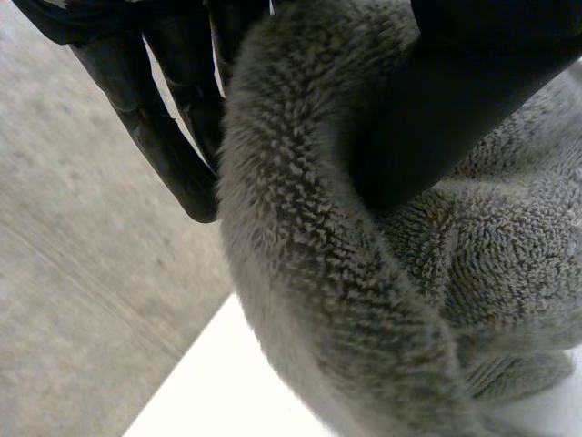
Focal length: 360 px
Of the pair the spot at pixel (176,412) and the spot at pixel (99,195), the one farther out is the spot at pixel (99,195).
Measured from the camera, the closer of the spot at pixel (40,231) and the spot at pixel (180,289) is the spot at pixel (40,231).
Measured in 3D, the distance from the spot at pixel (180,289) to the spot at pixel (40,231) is 24.4 centimeters.
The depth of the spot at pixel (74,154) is 58.6 centimeters.
